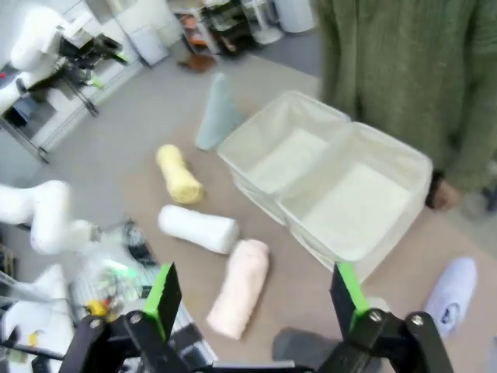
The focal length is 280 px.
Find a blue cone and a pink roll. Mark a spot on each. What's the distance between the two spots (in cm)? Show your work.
Blue cone: at (223, 116), depth ≈ 87.8 cm
Pink roll: at (247, 264), depth ≈ 58.3 cm
Difference in the image plane ≈ 40.2 cm
Depth difference = 87.8 − 58.3 = 29.5 cm
Total distance = √(difference in the image plane² + depth difference²) = √(40.2² + 29.5²) = 49.9 cm
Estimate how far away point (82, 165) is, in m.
2.860
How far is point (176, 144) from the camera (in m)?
1.011
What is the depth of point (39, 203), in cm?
66.4
